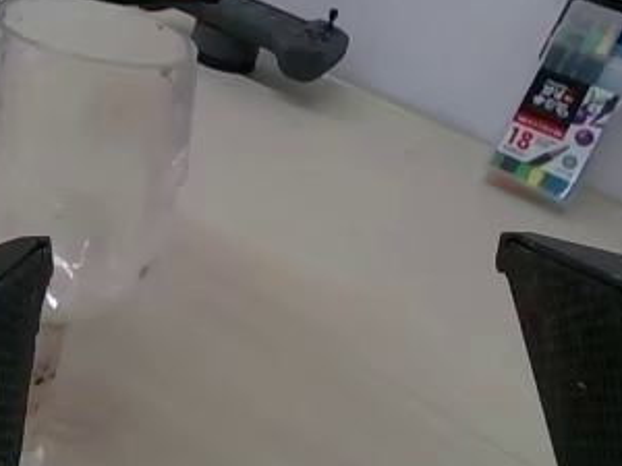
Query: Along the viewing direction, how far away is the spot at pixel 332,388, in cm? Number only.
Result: 38.9
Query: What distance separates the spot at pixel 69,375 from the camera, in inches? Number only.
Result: 13.3
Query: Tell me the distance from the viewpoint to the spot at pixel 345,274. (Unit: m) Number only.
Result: 0.483
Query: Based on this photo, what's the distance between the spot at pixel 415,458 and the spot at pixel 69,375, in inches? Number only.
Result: 6.0
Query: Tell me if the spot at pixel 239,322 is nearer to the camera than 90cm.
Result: Yes
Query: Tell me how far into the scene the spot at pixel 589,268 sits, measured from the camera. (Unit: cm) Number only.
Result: 9.0
